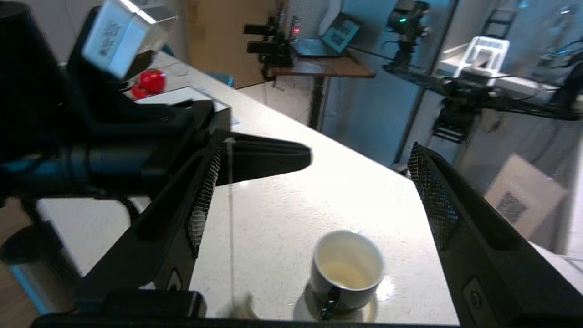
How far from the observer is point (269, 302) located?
40.8 cm

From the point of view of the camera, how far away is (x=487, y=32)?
1294 millimetres

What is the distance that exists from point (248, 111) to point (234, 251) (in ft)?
1.621

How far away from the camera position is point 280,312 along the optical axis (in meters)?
0.398

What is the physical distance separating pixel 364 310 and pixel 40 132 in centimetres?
40.6

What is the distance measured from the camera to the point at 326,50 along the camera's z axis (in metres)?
1.653

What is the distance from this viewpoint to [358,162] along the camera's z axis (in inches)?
28.11

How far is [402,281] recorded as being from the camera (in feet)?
1.487

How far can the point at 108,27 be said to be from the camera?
0.521 feet

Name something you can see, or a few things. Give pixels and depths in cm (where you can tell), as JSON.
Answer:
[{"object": "white string", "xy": [229, 204]}, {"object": "little water", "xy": [343, 274]}, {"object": "tea bag", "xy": [242, 312], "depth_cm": 39.1}]

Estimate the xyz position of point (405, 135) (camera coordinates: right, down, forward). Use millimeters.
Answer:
(708, -187, 1854)

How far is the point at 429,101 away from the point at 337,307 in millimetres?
1622

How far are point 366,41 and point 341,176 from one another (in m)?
1.338

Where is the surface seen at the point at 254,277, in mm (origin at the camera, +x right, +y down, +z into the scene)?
(-58, 168, 435)

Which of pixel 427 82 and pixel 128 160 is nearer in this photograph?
pixel 128 160

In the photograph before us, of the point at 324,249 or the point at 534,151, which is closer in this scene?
the point at 324,249

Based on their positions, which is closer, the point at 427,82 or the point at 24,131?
the point at 24,131

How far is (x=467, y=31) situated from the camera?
1.678 meters
